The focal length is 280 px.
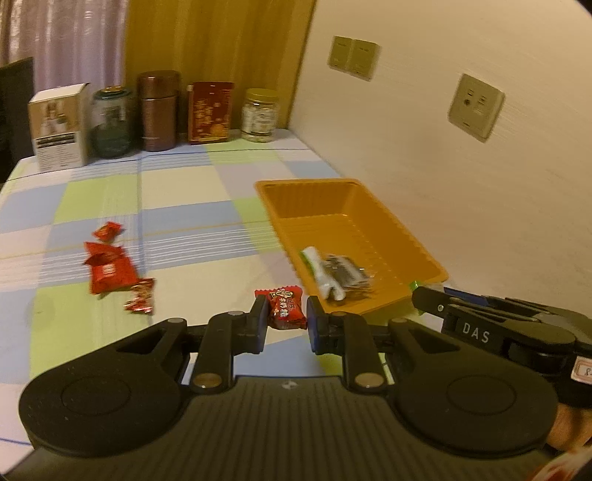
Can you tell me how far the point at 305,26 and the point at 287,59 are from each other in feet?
0.394

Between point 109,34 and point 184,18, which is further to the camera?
point 109,34

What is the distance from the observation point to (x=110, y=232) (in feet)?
1.225

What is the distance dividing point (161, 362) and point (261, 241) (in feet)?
1.231

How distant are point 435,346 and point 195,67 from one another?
77.2 cm

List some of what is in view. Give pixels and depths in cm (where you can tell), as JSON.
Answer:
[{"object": "clear jar", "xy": [259, 115]}, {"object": "red tin", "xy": [209, 113], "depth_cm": 62.6}, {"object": "orange tray", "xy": [355, 192], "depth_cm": 51.7}, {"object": "brown canister", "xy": [159, 111], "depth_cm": 56.0}, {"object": "green jar", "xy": [111, 122], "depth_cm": 50.6}, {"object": "red wrapped candy", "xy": [285, 308], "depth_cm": 14.0}]

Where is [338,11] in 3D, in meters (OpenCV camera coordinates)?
(0.131, -0.577, 0.538)

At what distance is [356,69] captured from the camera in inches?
21.42

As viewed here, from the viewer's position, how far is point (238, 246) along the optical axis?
421 mm

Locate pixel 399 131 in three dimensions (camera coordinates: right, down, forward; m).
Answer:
(0.220, -0.203, 0.489)

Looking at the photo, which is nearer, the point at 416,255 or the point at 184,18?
the point at 416,255

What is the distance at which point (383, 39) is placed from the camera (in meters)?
0.455

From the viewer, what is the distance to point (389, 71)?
1.538 feet

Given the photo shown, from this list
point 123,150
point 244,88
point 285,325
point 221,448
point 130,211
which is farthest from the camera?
point 244,88

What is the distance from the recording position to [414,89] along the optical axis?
431 mm

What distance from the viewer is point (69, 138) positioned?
0.450m

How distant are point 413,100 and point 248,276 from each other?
16.94 inches

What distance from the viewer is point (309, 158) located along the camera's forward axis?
0.714 metres
